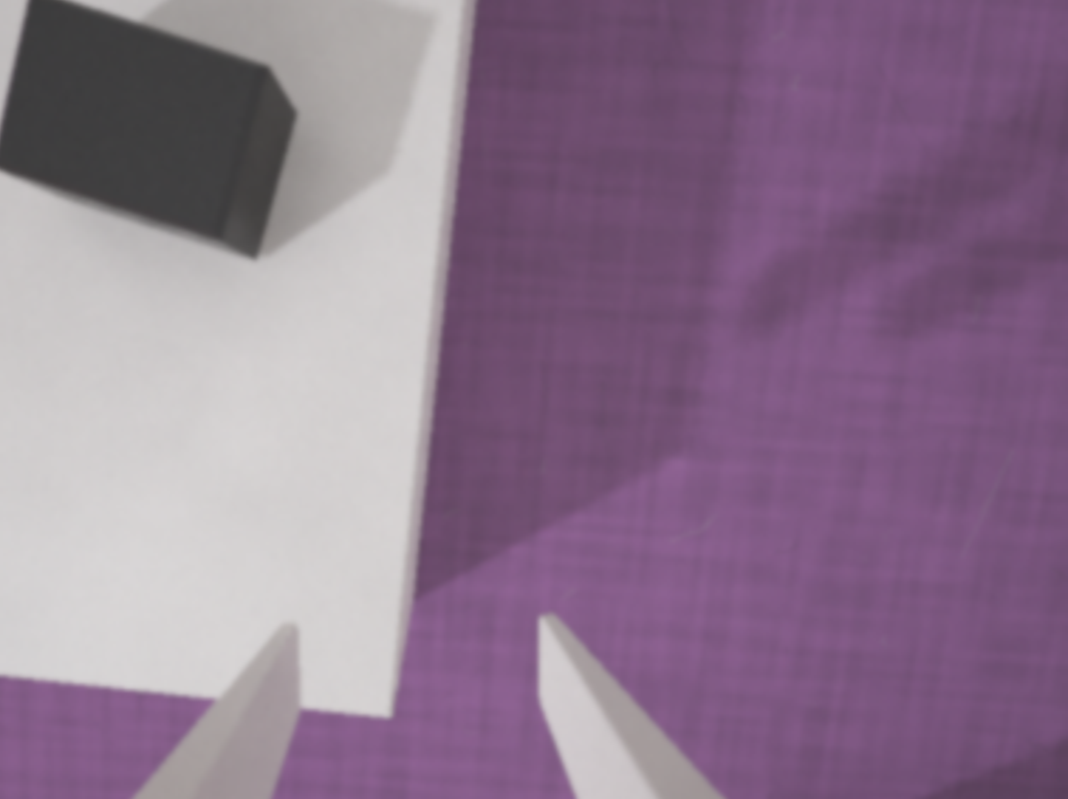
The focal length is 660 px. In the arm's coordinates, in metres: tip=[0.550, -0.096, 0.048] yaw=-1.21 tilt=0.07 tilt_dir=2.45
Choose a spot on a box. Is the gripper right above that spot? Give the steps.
Box: at (207, 374)
Spot straight below the gripper: (434, 534)
Error right in the picture ≈ -0.045 m
Error up in the picture ≈ 0.054 m
Picture right, in the arm's axes = (cos(yaw), sin(yaw)) = (cos(-1.21), sin(-1.21)) = (0.353, -0.936)
Picture up, in the arm's axes = (-sin(yaw), cos(yaw)) = (0.936, 0.353)
Move = error right × picture right + error up × picture up = -0.045 × (0.353, -0.936) + 0.054 × (0.936, 0.353) = (0.035, 0.061) m
New position = tip + move = (0.550, -0.096) + (0.035, 0.061) = (0.585, -0.035) m
Distance to move = √(0.035² + 0.061²) = 0.070 m
Lined up (within 0.02 m)? 0.070 ≥ 0.02, so no
